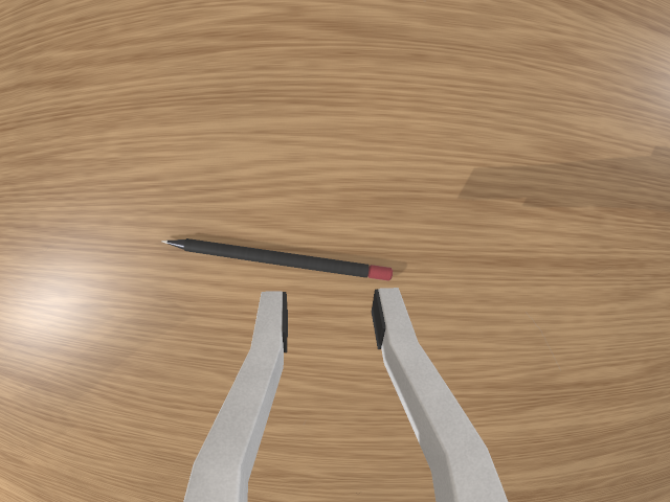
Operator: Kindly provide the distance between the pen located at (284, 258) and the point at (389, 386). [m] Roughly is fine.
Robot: roughly 0.10 m
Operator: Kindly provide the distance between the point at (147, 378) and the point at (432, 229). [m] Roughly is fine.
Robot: roughly 0.20 m
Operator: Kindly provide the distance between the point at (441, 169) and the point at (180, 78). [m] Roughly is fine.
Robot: roughly 0.14 m
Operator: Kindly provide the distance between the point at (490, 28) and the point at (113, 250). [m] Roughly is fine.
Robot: roughly 0.24 m
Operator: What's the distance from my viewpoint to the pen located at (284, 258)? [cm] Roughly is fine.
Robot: roughly 20 cm
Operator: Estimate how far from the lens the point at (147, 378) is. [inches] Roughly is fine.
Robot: roughly 9 in
